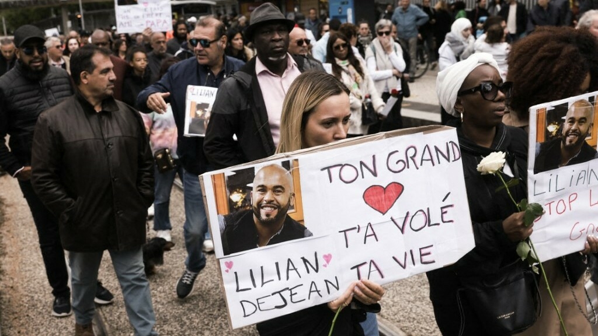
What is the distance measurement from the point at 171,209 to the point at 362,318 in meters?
5.56

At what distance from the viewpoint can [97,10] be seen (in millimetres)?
51875

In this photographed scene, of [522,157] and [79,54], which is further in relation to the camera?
[79,54]

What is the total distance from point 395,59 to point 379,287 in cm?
654

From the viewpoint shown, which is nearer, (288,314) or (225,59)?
(288,314)

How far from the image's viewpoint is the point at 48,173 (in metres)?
3.86

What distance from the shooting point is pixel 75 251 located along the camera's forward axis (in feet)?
13.1

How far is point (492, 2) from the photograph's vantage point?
16.1 m

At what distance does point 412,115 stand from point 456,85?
27.9 feet

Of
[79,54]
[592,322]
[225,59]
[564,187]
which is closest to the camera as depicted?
[564,187]

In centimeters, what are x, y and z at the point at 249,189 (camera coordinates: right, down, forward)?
(-16, 7, 220)

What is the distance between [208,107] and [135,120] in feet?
2.12

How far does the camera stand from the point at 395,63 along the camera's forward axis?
8.56m

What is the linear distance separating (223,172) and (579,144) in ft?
5.10

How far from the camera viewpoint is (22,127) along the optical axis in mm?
4793

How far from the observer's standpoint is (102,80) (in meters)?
3.97

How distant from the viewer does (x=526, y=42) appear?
326cm

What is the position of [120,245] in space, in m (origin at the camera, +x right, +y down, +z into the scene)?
(-1.06, 0.46, 3.97)

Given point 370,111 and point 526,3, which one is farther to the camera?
point 526,3

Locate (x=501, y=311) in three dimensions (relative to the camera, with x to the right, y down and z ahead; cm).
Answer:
(80, 56, 262)

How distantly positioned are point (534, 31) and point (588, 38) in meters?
0.26

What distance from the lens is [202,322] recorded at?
15.4ft

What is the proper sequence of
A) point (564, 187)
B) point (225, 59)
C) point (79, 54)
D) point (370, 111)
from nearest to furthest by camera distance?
1. point (564, 187)
2. point (79, 54)
3. point (225, 59)
4. point (370, 111)
